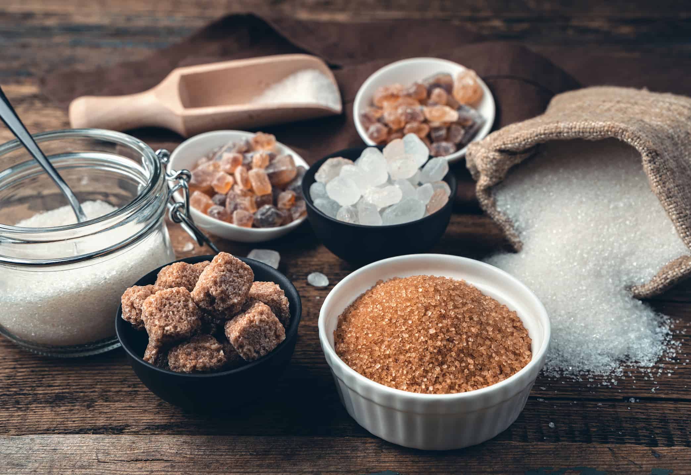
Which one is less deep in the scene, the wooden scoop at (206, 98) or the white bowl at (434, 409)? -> the white bowl
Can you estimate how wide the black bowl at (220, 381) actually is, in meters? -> about 0.068m
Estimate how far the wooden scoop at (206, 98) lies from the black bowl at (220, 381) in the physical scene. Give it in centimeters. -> about 30.2cm
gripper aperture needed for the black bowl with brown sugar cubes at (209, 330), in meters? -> about 0.076m
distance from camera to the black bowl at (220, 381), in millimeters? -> about 386mm
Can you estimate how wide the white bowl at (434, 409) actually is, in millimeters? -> about 92mm
